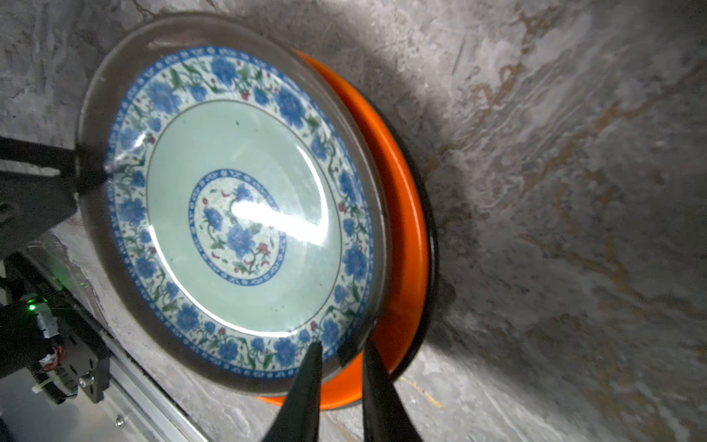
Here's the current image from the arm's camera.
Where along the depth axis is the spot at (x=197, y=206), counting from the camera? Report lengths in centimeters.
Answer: 13.4 centimeters
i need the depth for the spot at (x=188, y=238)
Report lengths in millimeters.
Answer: 141 millimeters
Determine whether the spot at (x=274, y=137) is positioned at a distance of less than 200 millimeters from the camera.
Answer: yes
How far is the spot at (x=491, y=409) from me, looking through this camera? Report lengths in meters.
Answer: 0.101 meters
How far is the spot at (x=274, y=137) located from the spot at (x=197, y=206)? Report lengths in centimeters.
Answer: 6.4 centimeters
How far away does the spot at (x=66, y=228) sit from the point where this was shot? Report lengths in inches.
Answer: 9.4 inches
